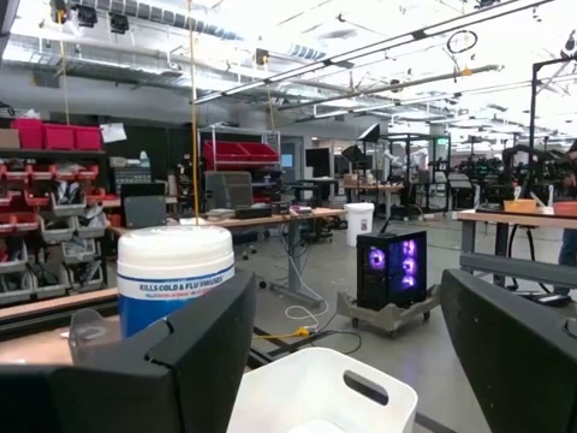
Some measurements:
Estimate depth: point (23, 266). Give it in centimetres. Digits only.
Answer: 210.6
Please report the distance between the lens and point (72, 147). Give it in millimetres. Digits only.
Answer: 2400
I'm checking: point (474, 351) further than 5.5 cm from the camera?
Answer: Yes
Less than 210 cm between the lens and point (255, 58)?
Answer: No
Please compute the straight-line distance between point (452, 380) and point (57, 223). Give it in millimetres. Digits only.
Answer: 2257
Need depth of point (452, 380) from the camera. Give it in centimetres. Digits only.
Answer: 178.2
